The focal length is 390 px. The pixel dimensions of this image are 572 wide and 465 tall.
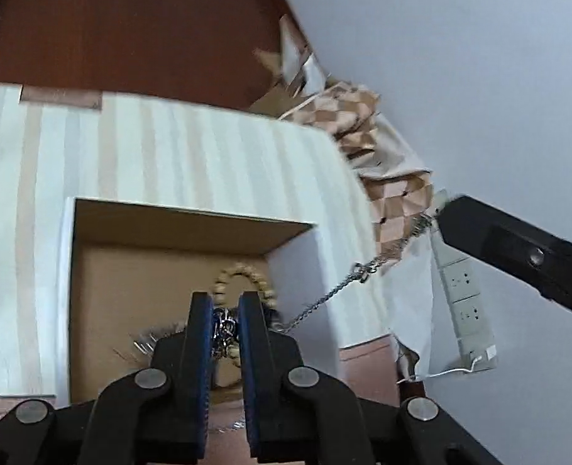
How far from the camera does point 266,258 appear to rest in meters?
0.328

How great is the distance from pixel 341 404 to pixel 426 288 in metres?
0.852

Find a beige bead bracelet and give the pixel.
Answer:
(254,277)

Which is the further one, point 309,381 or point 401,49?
point 401,49

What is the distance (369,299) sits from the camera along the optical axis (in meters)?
0.392

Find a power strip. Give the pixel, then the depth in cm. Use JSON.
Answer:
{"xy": [467, 309], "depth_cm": 82.6}

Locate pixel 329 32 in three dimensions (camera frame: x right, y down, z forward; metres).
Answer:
(0.159, -0.639, 1.127)

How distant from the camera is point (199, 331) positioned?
100 millimetres

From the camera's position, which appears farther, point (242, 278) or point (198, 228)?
point (242, 278)

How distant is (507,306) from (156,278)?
771mm

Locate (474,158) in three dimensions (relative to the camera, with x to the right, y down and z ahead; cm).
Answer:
(43.6, -15.7, 79.4)

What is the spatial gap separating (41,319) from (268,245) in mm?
181

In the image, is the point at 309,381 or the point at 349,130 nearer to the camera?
the point at 309,381

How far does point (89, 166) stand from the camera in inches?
10.51

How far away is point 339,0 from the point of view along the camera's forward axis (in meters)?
1.060

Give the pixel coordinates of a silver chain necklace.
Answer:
[335,292]

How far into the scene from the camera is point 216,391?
0.868 ft

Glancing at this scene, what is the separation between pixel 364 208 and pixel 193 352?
1.196 ft

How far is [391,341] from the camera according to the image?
0.397 metres

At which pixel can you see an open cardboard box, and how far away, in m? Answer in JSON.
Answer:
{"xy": [93, 278], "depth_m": 0.242}

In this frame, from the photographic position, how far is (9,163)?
22.6 centimetres
